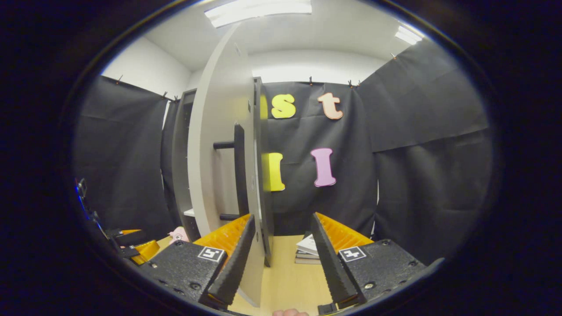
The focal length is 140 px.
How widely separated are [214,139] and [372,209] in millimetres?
1146

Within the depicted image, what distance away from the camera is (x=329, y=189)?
0.924 metres

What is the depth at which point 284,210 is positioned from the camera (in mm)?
936

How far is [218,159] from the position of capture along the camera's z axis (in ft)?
0.641

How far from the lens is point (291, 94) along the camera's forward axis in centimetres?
104.8

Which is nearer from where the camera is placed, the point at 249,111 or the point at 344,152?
the point at 249,111

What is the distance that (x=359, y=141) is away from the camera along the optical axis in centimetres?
94.8

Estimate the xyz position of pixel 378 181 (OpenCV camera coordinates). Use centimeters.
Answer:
(73.4, 17.0, 86.7)

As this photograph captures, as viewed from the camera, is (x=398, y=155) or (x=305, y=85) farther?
(x=305, y=85)

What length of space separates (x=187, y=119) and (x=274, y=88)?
0.790 m

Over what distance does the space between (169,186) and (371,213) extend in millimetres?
1674

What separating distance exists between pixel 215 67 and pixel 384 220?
1.247 m

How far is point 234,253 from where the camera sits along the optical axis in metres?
0.078

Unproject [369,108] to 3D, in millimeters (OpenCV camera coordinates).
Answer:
(721, -498, 907)

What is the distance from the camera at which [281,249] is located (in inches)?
27.31

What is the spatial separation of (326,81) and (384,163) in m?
0.996

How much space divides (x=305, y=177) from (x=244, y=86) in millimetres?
755

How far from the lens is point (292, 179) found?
0.948 meters

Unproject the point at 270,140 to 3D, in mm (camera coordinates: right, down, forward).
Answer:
(-82, -169, 980)

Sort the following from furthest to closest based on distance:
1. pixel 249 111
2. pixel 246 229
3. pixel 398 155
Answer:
pixel 398 155
pixel 249 111
pixel 246 229

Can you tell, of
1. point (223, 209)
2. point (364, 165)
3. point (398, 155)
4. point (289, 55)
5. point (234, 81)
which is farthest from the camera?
point (289, 55)

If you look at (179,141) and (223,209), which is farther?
(179,141)

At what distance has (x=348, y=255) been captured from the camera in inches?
2.59
